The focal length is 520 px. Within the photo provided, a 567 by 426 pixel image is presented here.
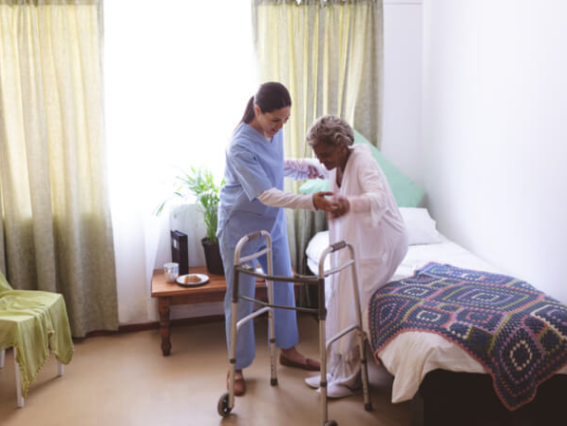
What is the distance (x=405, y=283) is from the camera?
8.35ft

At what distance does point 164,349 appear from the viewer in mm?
3285

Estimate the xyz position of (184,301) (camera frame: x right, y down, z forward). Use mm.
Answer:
(-626, 564, 3328)

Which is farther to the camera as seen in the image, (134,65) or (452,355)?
(134,65)

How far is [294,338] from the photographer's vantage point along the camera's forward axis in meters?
2.97

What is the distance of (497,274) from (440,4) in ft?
6.78

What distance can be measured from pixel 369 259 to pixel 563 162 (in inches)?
40.0

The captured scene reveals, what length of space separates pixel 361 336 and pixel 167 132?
2059mm

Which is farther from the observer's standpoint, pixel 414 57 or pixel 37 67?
pixel 414 57

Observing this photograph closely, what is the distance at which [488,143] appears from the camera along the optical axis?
3.14 m

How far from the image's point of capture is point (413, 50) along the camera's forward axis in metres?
3.94

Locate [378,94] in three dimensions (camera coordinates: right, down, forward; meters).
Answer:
(0.70, -0.87, 3.82)

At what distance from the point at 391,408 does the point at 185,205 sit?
1984 millimetres

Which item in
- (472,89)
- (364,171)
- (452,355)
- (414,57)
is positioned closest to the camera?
(452,355)

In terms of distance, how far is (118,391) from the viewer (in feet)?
9.29

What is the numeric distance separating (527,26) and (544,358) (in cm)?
174

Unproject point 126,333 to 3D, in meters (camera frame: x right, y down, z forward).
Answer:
(-1.10, 0.85, 3.70)

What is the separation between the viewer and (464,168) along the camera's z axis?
3.44 metres

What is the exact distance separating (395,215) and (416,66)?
1.87 metres

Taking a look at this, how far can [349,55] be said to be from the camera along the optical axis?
148 inches

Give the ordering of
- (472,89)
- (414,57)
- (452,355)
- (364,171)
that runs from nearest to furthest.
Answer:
(452,355)
(364,171)
(472,89)
(414,57)

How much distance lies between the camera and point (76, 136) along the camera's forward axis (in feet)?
11.4

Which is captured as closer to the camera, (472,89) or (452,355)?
(452,355)
